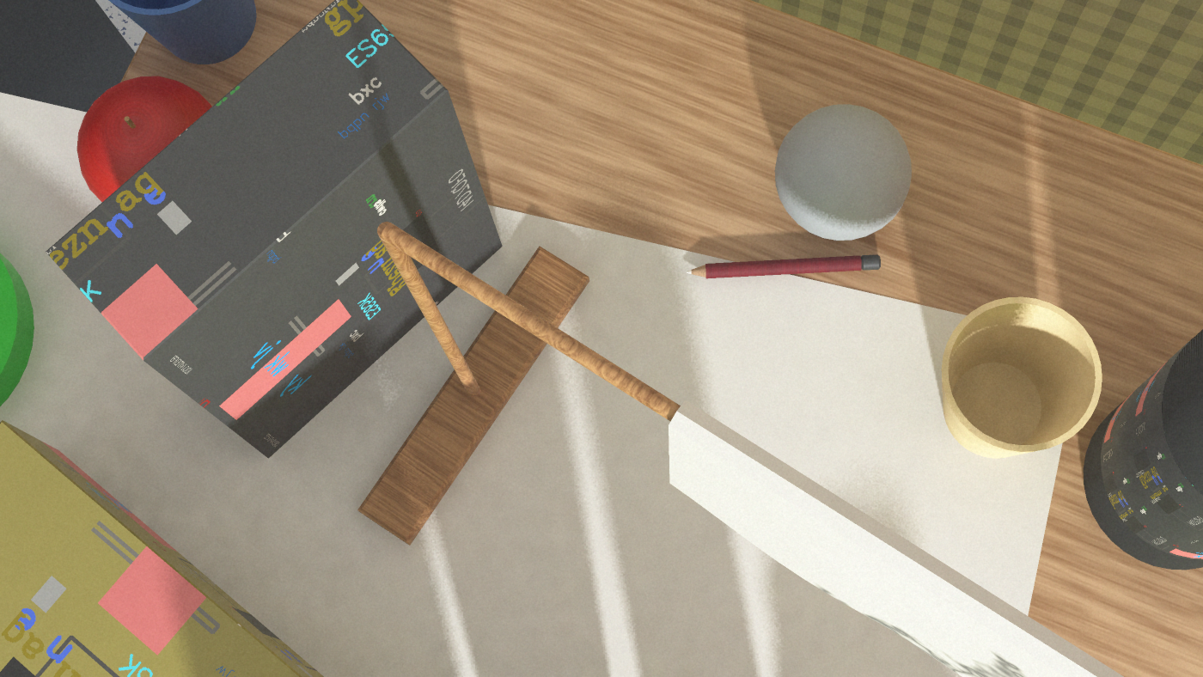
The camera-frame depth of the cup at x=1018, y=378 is 90.4cm.
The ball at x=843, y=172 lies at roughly 87.0cm from the camera.
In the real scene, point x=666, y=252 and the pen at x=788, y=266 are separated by 6.2cm, point to point.
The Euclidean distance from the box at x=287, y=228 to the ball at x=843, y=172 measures 28.5cm.
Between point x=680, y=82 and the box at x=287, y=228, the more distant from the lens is point x=680, y=82.
